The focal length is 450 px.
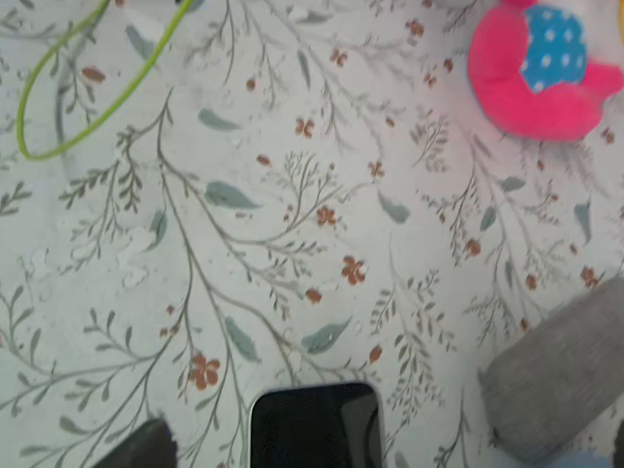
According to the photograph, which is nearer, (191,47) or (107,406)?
(107,406)

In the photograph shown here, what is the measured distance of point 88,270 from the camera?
0.834 feet

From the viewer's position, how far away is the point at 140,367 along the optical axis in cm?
24.9

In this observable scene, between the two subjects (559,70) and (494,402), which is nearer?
(494,402)

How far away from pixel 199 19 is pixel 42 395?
215 millimetres

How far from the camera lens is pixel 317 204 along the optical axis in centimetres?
29.5

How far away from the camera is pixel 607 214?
0.36m

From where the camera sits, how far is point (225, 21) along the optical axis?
0.31 metres

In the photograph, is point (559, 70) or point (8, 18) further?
point (559, 70)

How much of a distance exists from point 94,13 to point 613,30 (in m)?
0.38

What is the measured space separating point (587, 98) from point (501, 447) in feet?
0.75

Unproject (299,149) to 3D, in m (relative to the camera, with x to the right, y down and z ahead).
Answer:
(-0.006, -0.053, 0.302)

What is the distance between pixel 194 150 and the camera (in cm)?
28.3

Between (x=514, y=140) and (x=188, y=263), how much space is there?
0.27 metres

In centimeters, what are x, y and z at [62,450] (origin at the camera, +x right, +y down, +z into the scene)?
(-10.6, 8.8, 23.5)

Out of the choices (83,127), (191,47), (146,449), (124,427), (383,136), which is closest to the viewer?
(146,449)

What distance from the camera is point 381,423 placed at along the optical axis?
0.881 ft

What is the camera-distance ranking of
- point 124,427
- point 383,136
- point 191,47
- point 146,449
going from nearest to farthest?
point 146,449, point 124,427, point 191,47, point 383,136

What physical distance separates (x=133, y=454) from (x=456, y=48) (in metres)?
0.37

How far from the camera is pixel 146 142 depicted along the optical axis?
0.910 ft

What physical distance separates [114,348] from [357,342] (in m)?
0.13

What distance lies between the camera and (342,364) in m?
0.27

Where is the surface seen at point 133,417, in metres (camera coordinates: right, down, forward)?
(-0.081, 0.079, 0.244)
